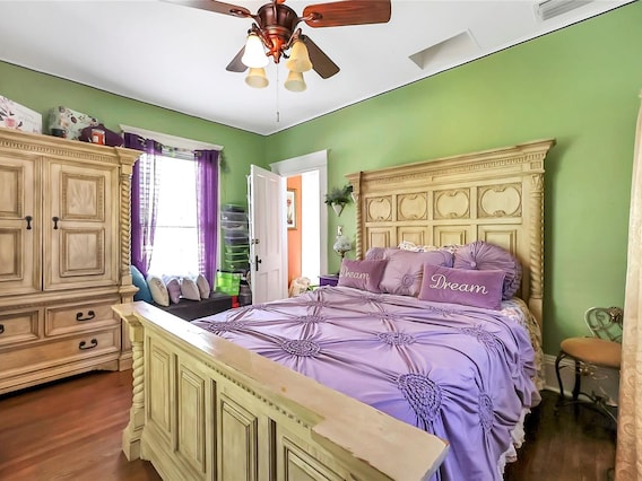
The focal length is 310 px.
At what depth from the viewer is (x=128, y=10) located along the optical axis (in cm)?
218

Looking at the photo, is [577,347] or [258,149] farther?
[258,149]

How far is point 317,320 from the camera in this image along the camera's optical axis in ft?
5.82

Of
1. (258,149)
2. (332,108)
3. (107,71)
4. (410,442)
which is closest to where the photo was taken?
(410,442)

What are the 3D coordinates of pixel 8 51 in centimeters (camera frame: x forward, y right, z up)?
(263, -259, 157)

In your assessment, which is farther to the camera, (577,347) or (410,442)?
(577,347)

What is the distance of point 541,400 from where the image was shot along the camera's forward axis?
227 cm

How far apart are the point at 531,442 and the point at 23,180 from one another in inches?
156

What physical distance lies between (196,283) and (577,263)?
352 cm

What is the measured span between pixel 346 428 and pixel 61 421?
2.41 metres

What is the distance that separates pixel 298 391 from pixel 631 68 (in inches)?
116

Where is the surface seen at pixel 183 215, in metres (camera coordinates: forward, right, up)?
(3.93, -1.71, 0.32)

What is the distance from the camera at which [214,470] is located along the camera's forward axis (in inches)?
47.2

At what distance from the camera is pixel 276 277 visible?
4.21 meters

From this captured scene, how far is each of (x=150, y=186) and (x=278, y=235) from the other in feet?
5.24

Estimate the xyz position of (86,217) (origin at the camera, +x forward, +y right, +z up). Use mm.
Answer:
(2778, -2057, 203)

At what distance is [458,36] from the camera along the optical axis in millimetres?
2535

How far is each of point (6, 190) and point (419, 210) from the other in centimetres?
342

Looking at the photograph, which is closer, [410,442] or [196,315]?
[410,442]

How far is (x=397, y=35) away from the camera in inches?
95.0

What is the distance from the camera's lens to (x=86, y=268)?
2.76 m

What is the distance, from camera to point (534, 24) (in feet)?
7.62

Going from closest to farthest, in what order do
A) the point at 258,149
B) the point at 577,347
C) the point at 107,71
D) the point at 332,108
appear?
the point at 577,347 → the point at 107,71 → the point at 332,108 → the point at 258,149
